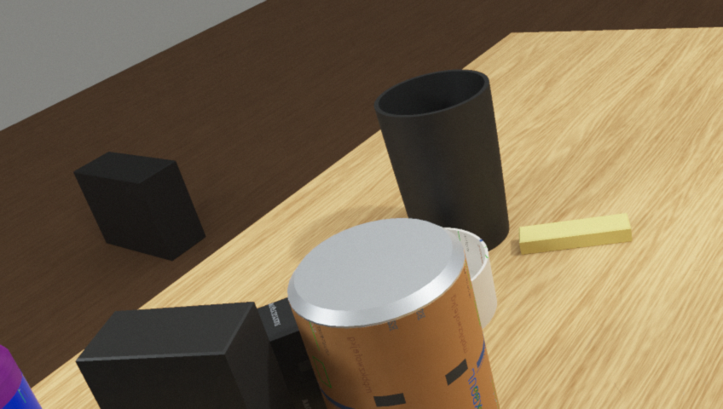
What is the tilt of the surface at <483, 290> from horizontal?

89 degrees

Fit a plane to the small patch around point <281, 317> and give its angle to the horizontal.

0 degrees

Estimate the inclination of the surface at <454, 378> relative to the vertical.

0 degrees

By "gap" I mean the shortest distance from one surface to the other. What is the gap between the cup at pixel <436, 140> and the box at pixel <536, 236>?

0.010 meters

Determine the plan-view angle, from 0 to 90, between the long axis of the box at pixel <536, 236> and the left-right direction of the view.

9 degrees

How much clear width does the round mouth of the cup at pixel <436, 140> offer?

0.067 meters

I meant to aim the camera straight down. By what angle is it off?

63 degrees

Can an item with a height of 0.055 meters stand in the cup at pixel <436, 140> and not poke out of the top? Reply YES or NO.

YES

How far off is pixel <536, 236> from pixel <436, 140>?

0.091 meters

